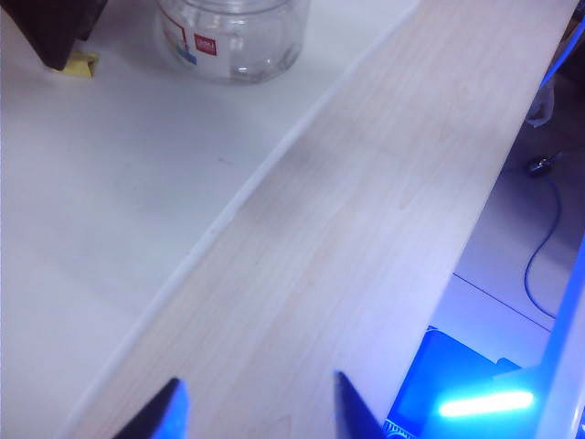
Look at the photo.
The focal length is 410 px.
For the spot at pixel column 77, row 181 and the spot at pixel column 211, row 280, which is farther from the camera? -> the spot at pixel column 211, row 280
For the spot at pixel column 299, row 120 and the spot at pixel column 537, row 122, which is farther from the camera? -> the spot at pixel column 537, row 122
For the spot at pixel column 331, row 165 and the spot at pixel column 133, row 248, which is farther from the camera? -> the spot at pixel column 331, row 165
